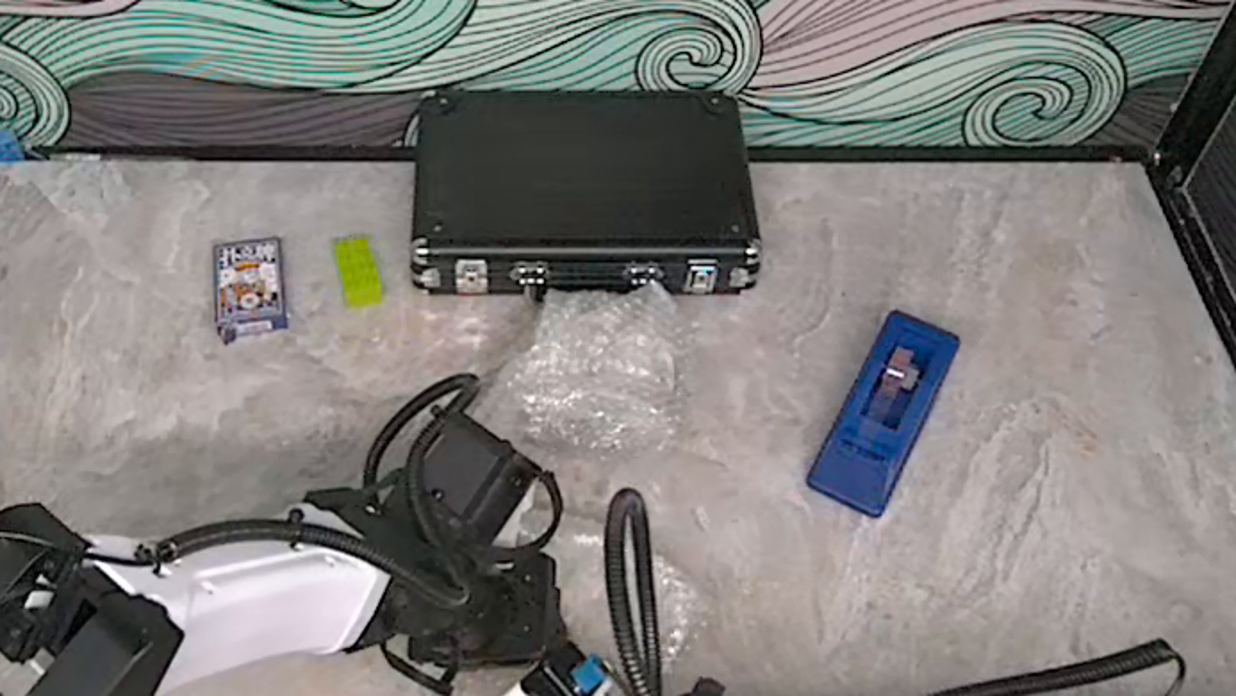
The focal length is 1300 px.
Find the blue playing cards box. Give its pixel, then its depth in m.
(248, 277), 1.120 m
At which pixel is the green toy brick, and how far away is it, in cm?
(361, 268), 113.9 cm
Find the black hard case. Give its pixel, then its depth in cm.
(541, 191), 114.6 cm
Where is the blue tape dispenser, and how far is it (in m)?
(898, 388), 0.998 m
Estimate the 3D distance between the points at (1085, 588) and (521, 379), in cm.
44.2
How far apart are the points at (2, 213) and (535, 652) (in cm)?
68.9
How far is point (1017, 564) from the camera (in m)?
0.97
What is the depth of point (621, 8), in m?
1.16
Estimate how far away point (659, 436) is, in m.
0.97
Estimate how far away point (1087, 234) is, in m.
1.18
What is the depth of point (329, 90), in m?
1.22
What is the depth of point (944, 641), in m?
0.93
